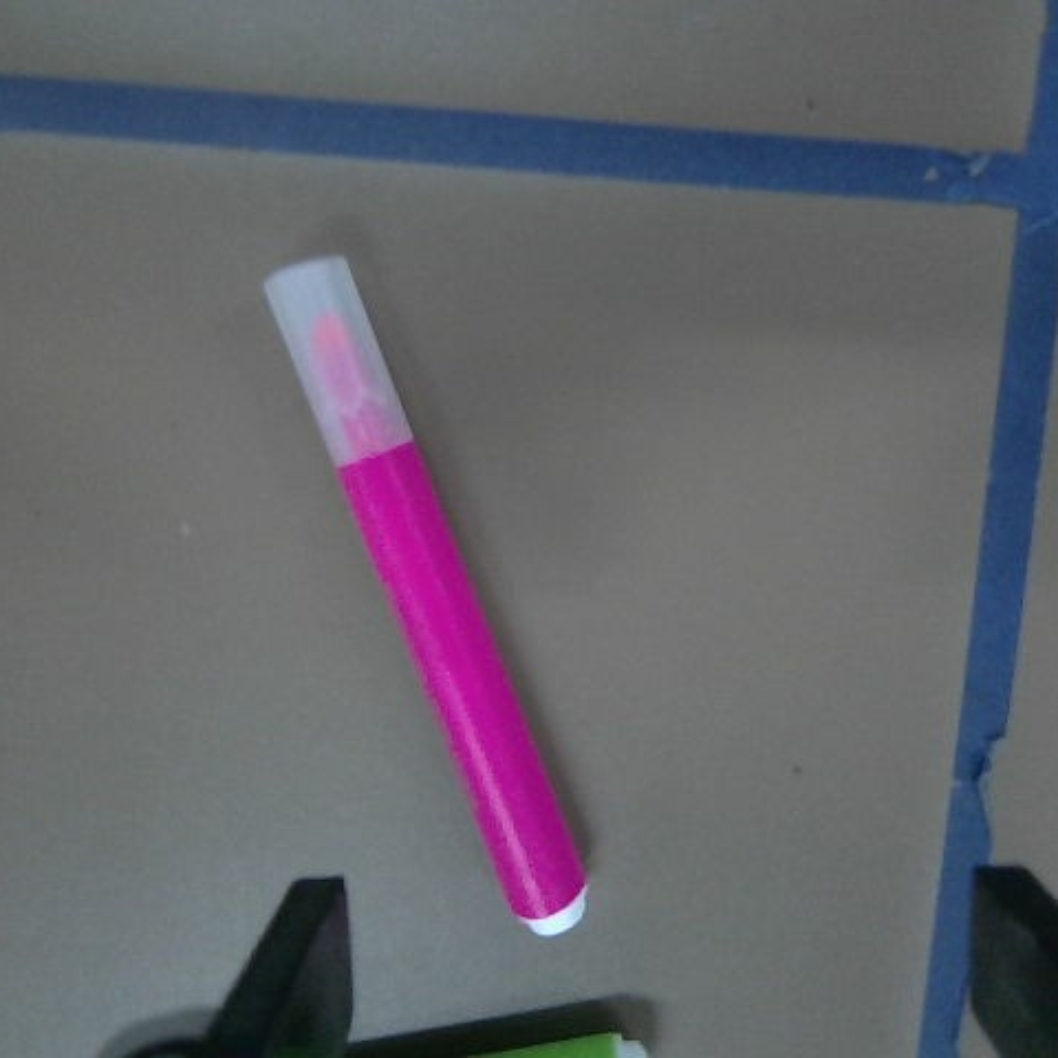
Taking its longest dimension, the pink pen measures about 0.133 metres.
In reality, the pink pen is 0.014 metres wide.
